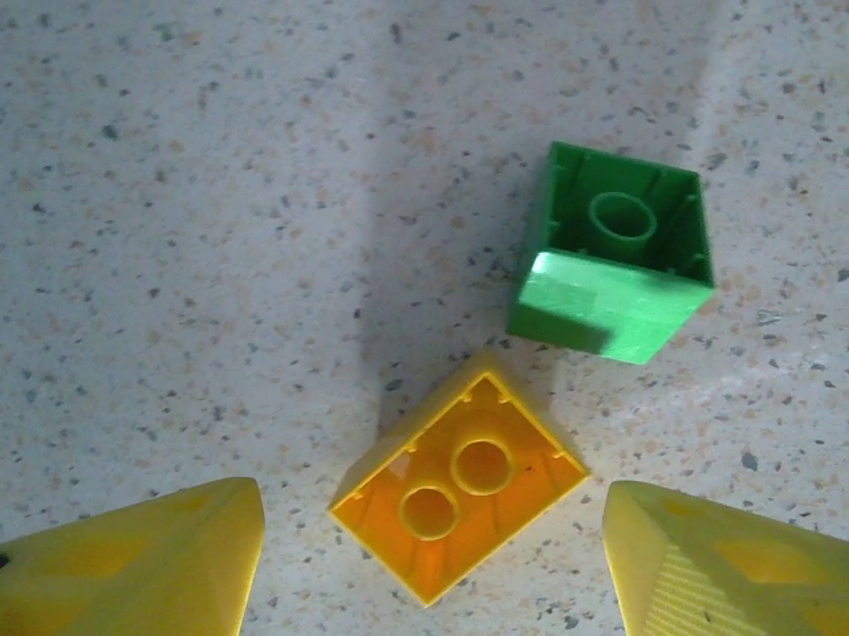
**Are my finger tips less than 1.7 inches off from the yellow lego located at 475,463?
Options: Yes | No**
Yes

**how far is the green lego located at 614,264 away from the gripper tips
Options: 4 inches | 2 inches | 1 inch**
2 inches

